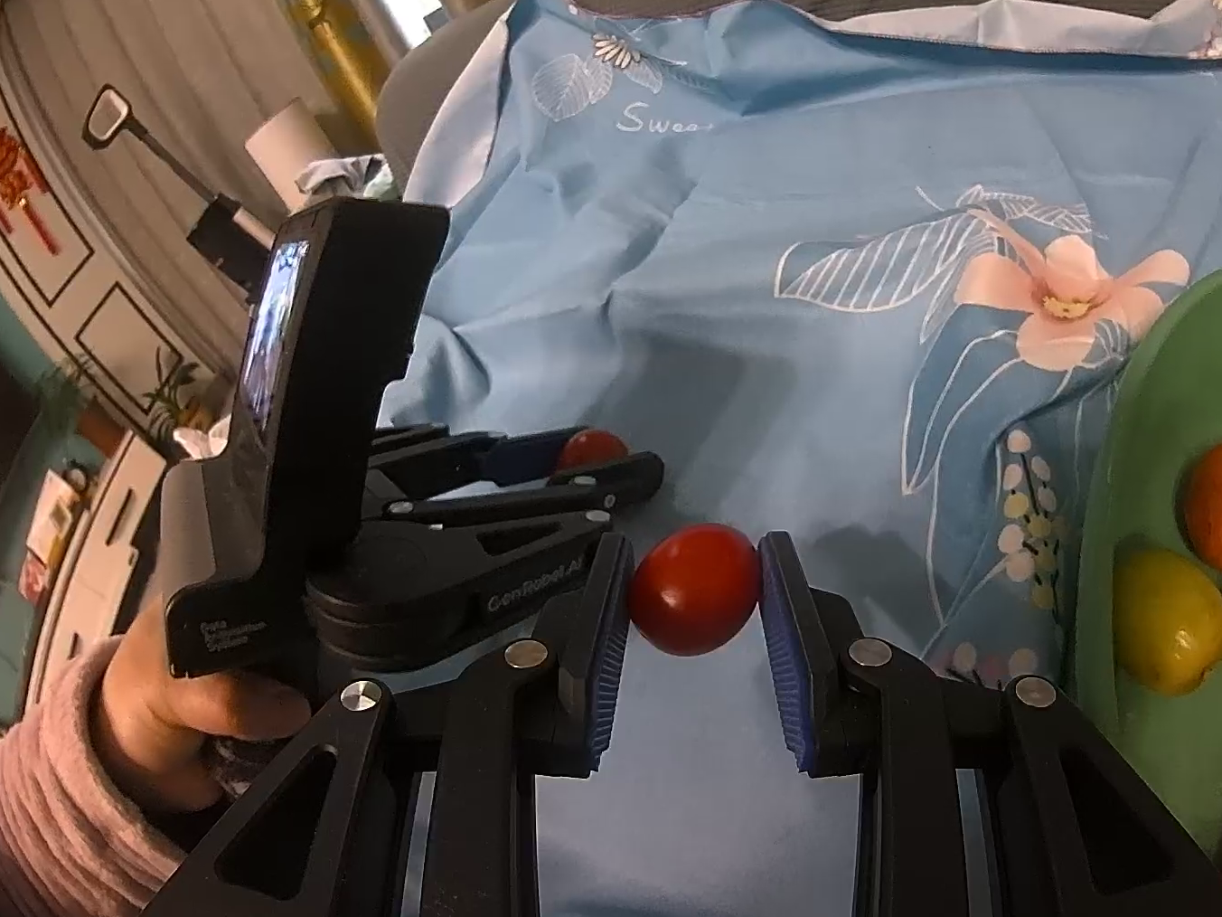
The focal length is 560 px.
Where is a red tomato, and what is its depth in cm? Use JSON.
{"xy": [695, 590], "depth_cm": 10.6}
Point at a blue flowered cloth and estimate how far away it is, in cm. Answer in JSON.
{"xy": [860, 276], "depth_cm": 21.9}
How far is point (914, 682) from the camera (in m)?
0.068
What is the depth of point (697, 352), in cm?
25.1
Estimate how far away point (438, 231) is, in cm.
10.2
